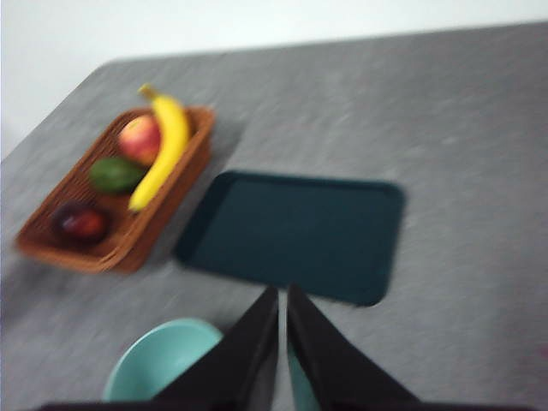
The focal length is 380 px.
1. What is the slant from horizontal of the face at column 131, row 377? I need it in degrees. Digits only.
62
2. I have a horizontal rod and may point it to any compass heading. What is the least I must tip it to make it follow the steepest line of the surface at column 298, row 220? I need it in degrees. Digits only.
0
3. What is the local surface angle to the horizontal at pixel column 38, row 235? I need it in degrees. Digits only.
68
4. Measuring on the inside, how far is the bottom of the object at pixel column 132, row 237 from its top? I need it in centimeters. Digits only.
5.2
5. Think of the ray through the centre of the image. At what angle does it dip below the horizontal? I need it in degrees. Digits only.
47
